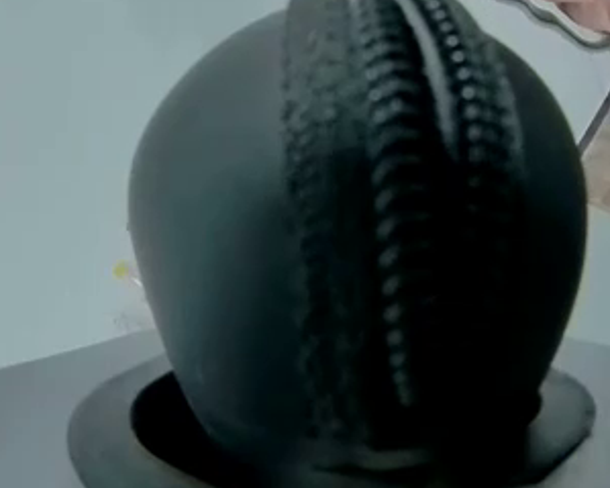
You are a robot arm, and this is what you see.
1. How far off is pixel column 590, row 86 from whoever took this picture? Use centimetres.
63.1 cm
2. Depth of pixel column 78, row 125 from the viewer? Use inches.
18.3 in
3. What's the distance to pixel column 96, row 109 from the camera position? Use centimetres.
46.1 cm
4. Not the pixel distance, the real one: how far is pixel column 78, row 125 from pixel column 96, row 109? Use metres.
0.047 m
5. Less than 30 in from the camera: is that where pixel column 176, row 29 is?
yes
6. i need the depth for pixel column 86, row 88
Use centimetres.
43.9 cm
